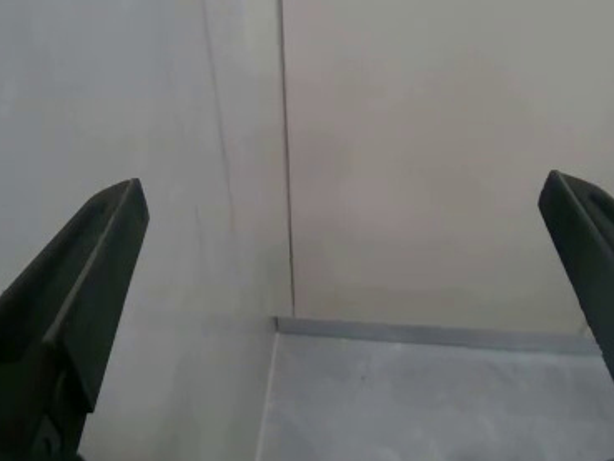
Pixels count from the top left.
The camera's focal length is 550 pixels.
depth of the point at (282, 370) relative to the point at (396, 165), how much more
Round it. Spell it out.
Twenty-six centimetres.
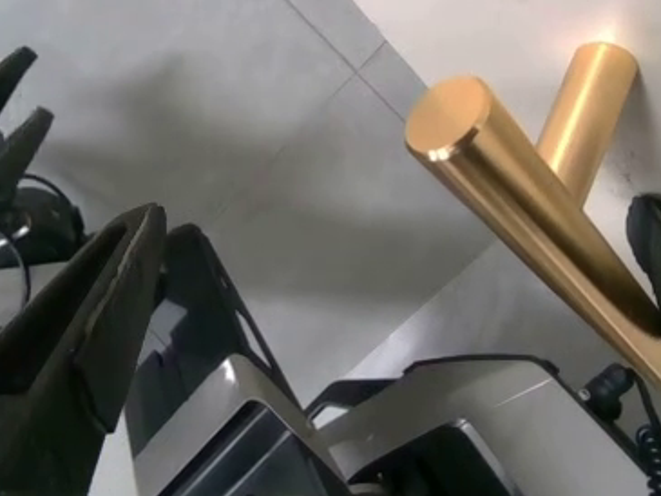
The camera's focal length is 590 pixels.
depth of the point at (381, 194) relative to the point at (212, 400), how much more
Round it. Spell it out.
Twenty-seven centimetres.
